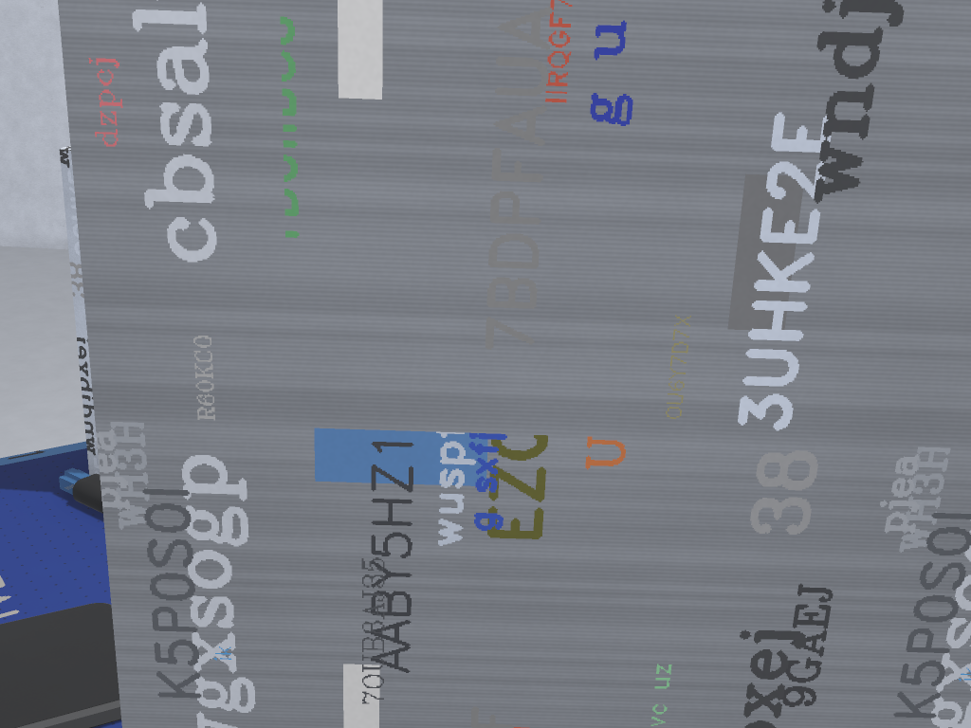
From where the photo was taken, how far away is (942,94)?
0.130 meters

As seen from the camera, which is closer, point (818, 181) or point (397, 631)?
point (818, 181)

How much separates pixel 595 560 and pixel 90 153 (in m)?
0.085

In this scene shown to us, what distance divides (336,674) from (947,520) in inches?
3.49

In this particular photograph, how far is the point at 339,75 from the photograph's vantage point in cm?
12.9

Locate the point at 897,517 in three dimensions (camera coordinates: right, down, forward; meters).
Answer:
(0.057, 0.021, 0.149)

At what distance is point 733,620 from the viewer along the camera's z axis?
0.154 m

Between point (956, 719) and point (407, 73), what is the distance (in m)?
0.122

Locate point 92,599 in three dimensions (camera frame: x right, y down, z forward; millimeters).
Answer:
(-166, 99, 456)

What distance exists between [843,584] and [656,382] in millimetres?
41

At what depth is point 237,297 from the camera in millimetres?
138

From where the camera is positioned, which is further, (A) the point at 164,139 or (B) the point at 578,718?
(B) the point at 578,718

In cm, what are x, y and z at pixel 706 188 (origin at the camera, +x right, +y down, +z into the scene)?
(2.7, -2.2, 13.4)

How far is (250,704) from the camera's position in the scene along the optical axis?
0.158 metres

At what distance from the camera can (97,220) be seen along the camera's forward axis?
0.441 ft

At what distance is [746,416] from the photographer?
144mm

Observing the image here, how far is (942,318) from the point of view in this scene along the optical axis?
0.139 metres

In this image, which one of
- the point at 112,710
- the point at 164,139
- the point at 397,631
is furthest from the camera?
the point at 112,710

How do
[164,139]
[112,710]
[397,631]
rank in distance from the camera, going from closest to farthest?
[164,139] → [397,631] → [112,710]

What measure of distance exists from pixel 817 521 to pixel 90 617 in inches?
13.95

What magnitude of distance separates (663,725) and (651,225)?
75 millimetres

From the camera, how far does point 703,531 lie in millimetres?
149
